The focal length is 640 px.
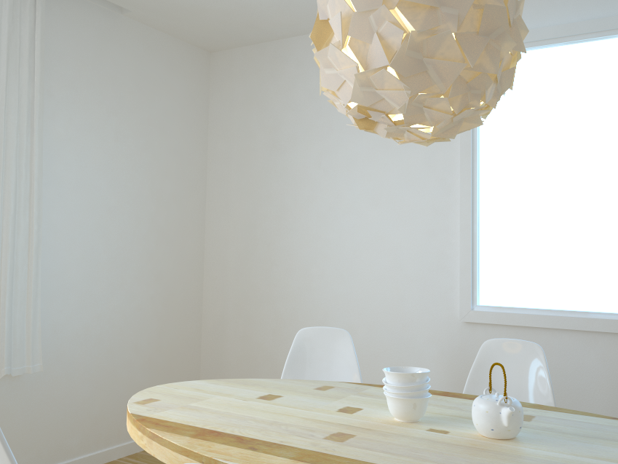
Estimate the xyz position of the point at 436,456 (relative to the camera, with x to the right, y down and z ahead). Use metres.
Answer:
(0.33, 0.58, 1.71)

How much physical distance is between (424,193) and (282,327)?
4.23ft

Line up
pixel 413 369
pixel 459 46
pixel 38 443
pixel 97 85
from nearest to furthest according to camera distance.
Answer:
pixel 459 46
pixel 413 369
pixel 38 443
pixel 97 85

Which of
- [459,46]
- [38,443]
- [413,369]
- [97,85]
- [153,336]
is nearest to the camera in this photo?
[459,46]

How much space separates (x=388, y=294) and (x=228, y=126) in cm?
168

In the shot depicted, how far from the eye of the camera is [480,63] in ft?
5.65

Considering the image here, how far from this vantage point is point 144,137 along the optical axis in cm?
410

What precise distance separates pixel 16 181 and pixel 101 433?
1.57 meters

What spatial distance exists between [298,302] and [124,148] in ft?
4.79

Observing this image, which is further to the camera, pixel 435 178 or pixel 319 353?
pixel 435 178

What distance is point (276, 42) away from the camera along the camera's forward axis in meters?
4.35

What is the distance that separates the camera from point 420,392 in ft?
6.63

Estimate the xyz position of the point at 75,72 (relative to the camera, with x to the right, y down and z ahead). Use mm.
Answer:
(-1334, -910, 3640)

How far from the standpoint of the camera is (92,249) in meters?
3.76

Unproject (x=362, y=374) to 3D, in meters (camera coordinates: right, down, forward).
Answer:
(0.32, 0.86, 3.91)

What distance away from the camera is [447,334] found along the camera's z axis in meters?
3.65

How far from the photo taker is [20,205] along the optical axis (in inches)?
129

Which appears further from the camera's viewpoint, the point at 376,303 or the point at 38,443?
the point at 376,303

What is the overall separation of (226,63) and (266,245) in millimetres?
1355

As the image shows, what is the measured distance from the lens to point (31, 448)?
3428 millimetres

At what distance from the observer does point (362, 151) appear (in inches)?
156

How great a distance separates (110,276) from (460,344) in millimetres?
2080

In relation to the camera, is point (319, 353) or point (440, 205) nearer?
point (319, 353)
